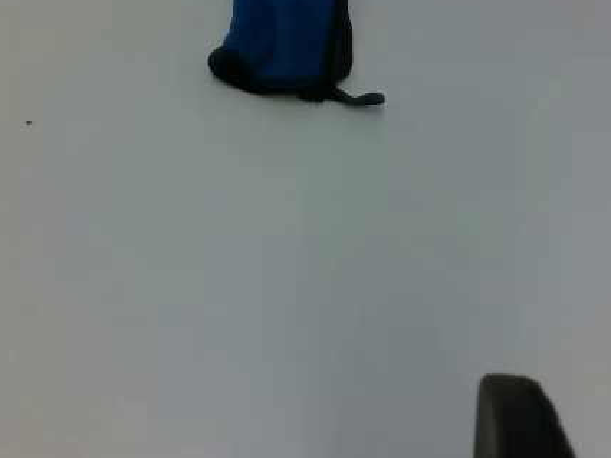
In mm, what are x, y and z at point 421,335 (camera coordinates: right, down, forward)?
(68, 62, 512)

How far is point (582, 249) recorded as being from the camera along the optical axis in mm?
543

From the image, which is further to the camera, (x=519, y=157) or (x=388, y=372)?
(x=519, y=157)

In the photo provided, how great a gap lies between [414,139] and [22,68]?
0.272m

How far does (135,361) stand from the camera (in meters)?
0.499

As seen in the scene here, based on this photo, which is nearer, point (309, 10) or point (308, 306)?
point (308, 306)

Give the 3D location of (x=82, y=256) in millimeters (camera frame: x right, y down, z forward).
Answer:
(-135, 17, 530)

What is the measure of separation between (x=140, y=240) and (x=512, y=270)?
227mm

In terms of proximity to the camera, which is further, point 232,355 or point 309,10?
point 309,10

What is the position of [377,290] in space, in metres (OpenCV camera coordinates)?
(0.043, 0.037, 0.525)

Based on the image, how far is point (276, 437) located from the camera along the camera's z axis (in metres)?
0.481

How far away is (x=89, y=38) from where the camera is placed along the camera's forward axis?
611 millimetres

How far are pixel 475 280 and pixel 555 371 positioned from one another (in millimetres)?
68

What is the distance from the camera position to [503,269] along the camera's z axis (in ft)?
1.754

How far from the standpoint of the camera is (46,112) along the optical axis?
57.9 centimetres

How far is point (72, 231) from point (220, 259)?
0.093m

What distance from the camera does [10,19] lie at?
0.617m

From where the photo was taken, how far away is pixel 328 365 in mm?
501

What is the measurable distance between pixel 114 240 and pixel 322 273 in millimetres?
129

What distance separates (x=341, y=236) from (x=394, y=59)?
14.7 cm

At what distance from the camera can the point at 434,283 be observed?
0.528m
